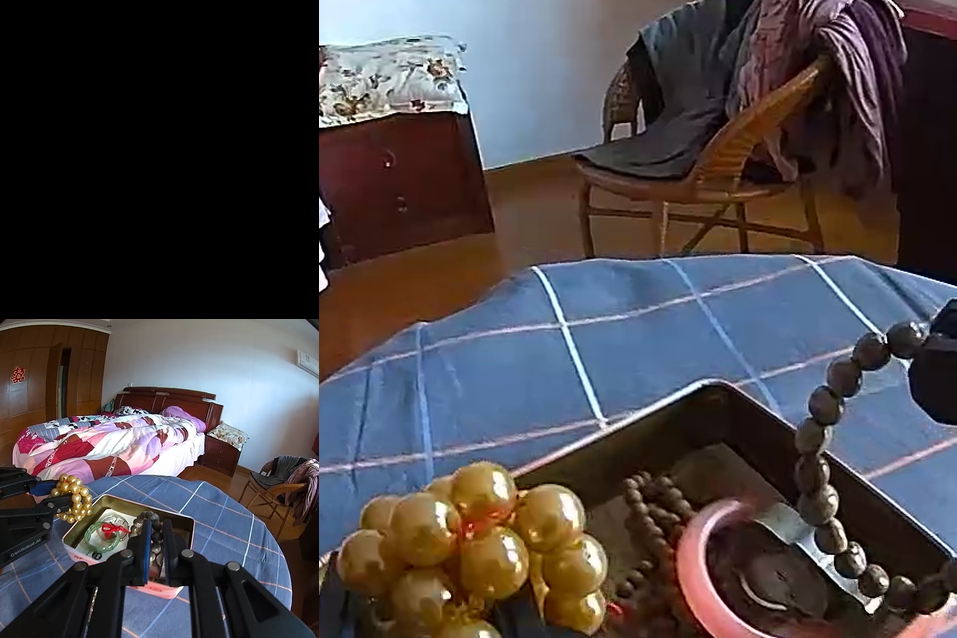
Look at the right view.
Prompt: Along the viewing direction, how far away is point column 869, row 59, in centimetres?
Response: 104.6 centimetres

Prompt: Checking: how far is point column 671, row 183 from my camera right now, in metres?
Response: 1.171 metres

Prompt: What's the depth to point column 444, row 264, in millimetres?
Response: 1933 millimetres

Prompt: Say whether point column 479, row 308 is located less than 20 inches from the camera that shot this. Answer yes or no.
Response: yes

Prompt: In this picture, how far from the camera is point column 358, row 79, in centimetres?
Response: 181.8 centimetres

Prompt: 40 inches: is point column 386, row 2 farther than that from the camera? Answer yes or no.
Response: yes

